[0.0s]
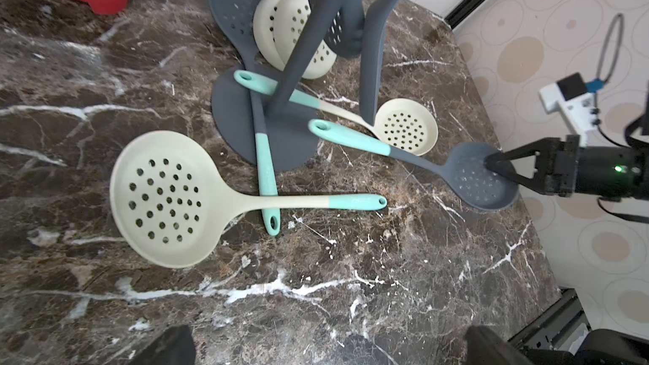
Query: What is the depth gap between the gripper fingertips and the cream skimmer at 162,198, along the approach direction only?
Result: 0.136 meters from the fingertips.
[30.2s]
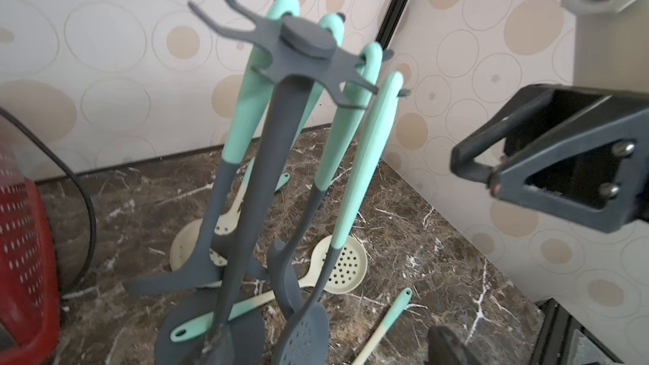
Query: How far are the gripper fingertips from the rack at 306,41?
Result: 0.111 meters.
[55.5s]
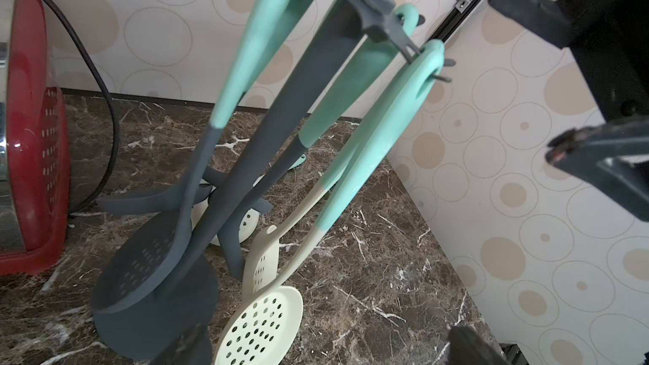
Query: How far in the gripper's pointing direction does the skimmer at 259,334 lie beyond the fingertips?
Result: 0.132 meters or so.
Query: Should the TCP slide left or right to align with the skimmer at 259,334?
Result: That's left.
